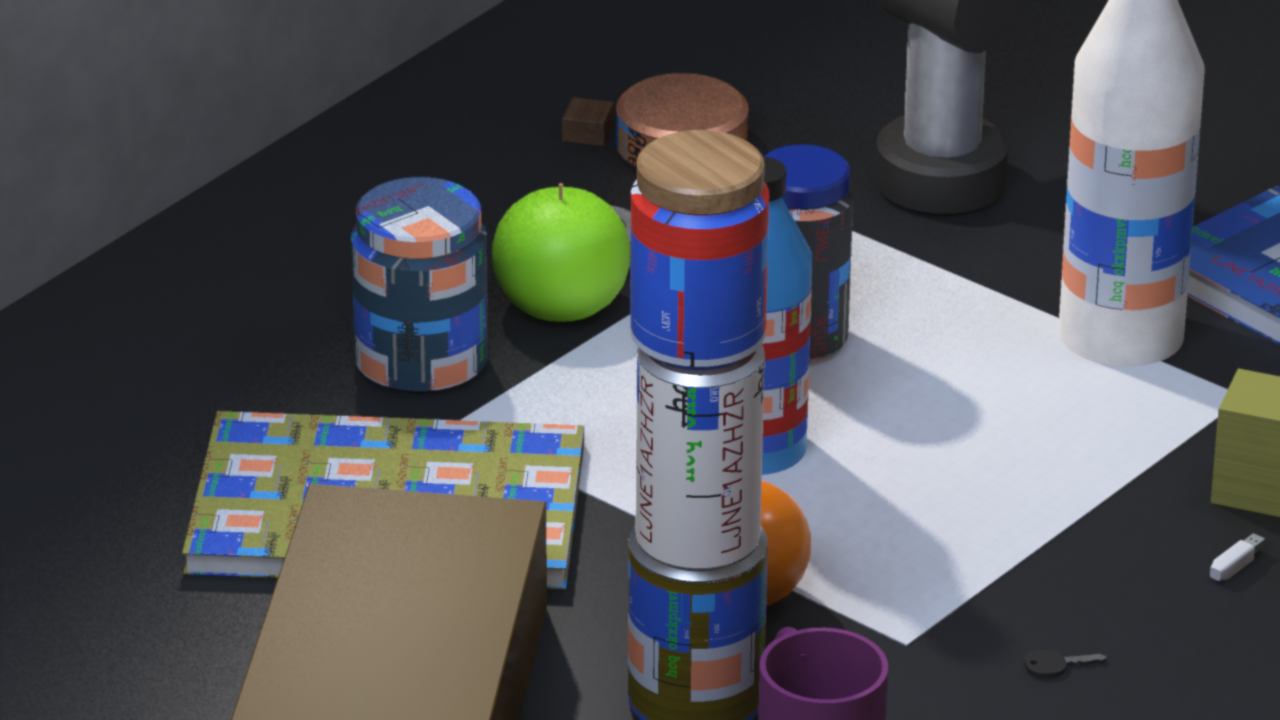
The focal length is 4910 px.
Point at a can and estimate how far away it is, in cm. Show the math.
Position in the image: (695, 637)
Edge pixels: (628, 621), (765, 624)
Size in the image = sqrt((765 - 628)^2 + (624 - 621)^2) = 137 px
Actual size ≈ 7.3 cm
Depth = focal length * actual size / size in the image = 4910 * 7.3 / 137 = 261.6 cm
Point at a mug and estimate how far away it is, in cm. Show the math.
Position in the image: (822, 676)
Edge pixels: (759, 673), (887, 673)
Size in the image = 887 - 759 = 128 px
Actual size ≈ 6.9 cm
Depth = focal length * actual size / size in the image = 4910 * 6.9 / 128 = 264.7 cm
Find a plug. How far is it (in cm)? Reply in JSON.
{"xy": [1236, 557], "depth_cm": 277.3}
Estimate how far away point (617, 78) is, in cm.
326.1
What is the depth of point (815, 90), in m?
3.249
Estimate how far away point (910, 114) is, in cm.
310.4
